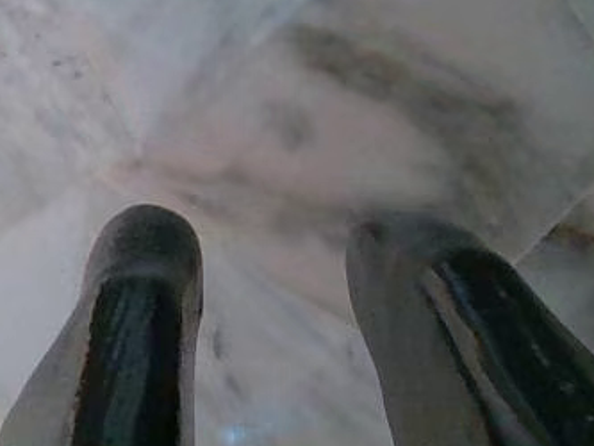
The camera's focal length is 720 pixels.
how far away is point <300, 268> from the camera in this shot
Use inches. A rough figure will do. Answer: 27in
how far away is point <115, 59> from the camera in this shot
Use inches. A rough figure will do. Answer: 28in
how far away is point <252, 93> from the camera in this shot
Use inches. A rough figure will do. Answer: 27in
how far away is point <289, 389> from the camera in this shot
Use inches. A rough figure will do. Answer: 26in
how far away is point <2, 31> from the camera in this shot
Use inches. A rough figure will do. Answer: 28in
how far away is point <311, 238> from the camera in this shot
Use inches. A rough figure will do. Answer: 27in
